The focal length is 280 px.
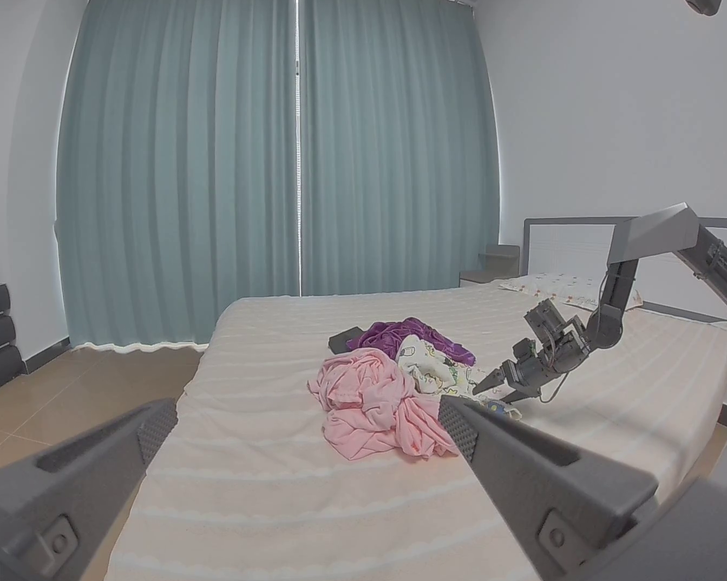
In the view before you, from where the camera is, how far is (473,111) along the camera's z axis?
6.464 ft

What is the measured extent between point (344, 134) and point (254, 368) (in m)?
1.588

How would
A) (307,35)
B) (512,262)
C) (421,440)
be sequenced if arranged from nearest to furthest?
(421,440), (307,35), (512,262)

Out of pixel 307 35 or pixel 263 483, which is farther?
pixel 307 35

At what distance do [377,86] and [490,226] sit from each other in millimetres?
1395

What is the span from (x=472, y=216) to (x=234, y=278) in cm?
181.4

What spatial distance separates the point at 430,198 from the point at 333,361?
67.23 inches

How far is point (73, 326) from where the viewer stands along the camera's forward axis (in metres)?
1.291

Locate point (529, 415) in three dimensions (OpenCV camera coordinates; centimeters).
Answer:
(33.2, 24.6, 50.7)

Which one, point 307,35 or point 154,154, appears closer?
point 154,154

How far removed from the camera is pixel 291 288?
1.736 meters

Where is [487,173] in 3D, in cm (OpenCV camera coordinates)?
(103.5, -91.6, 211.8)

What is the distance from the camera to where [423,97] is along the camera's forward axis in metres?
1.806

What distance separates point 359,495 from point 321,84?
80.68 inches

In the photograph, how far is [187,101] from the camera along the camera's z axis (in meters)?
1.287

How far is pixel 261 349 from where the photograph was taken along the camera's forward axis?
79.1cm

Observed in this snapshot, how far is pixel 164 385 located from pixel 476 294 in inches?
70.39

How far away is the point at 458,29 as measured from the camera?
5.913 ft

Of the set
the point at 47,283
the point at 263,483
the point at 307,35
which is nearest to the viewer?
the point at 263,483

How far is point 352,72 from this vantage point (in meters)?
1.601

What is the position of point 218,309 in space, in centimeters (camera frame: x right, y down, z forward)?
(-91.1, 13.6, 162.2)

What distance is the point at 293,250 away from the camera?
66.65 inches

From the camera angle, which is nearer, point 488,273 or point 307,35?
point 307,35
